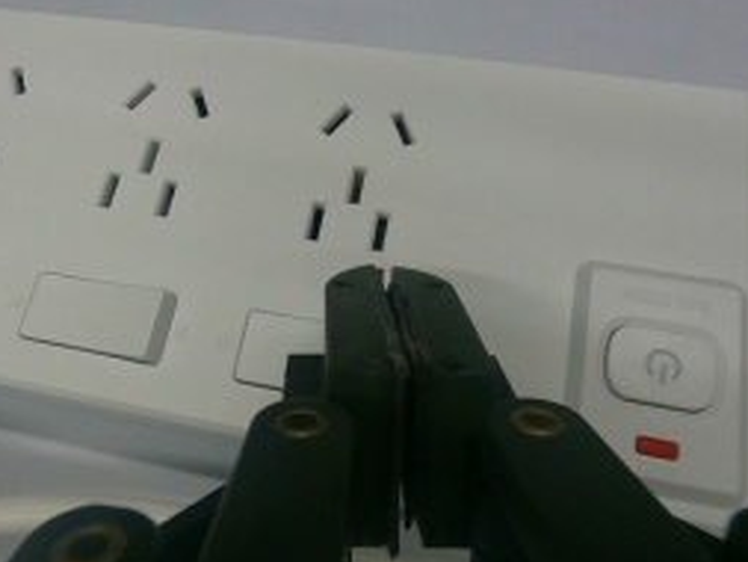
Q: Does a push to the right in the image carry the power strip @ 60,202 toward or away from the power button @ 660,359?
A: toward
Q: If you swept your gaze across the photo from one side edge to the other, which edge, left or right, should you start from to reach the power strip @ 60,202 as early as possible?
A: left
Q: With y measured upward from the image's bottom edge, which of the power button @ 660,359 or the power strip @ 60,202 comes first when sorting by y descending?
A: the power strip
